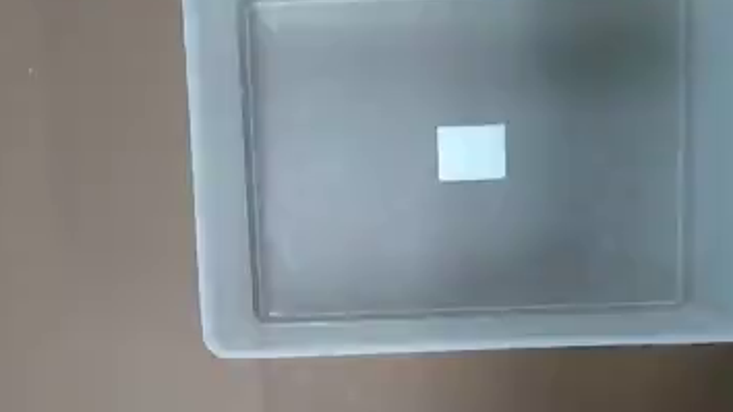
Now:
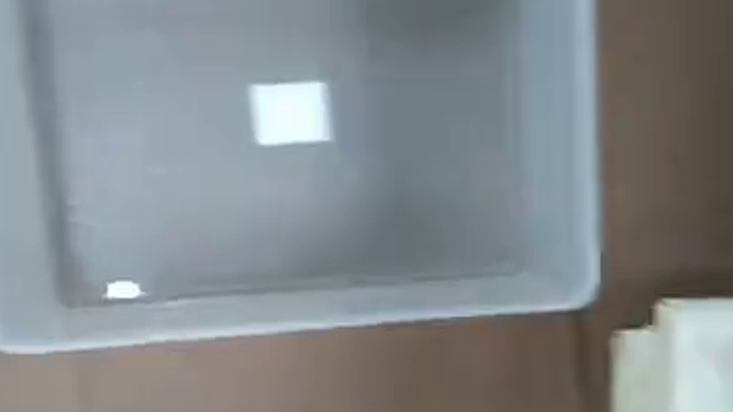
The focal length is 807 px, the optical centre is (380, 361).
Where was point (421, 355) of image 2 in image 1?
[579, 382]
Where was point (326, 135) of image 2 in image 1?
[501, 174]
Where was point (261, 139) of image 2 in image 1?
[442, 176]
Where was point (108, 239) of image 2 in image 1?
[299, 262]
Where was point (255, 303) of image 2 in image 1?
[431, 325]
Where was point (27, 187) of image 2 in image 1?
[236, 213]
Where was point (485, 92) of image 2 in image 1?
[653, 137]
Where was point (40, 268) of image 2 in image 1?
[241, 285]
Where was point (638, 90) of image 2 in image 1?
out of view
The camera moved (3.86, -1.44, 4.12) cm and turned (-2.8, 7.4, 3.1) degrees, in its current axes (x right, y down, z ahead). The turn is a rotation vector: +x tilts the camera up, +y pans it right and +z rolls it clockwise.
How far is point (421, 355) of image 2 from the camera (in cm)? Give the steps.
In image 1: (579, 382)
Lens distortion: small
Without the rotation = (579, 382) rotated by (2.8, -7.4, -3.1) degrees = (471, 335)
Parallax in x = 471 - 421 = 50 px
Pixels from centre = 471 - 380 = 91 px
Depth = (focal length × move right - pixels from centre × move ahead) / parallax = (807 × 3.86 - 91 × 4.12) / 50 = (3115.02 - 374.92) / 50 = 2740.1 / 50 = 54.8 cm
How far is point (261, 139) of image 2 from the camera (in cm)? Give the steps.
In image 1: (442, 176)
Lens distortion: small
Without the rotation = (442, 176) rotated by (2.8, -7.4, -3.1) degrees = (326, 134)
Parallax in x = 326 - 261 = 65 px
Pixels from centre = 326 - 380 = -54 px
Depth = (focal length × move right - pixels from centre × move ahead) / parallax = (807 × 3.86 - (-54) × 4.12) / 65 = (3115.02 - (-222.48)) / 65 = 3337.5 / 65 = 51.3 cm
